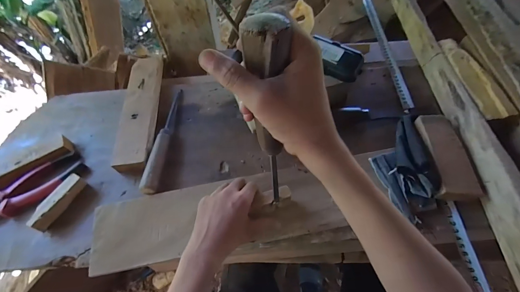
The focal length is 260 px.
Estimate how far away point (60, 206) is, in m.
0.393
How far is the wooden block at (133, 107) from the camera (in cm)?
50.2
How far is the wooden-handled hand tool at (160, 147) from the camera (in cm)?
46.3
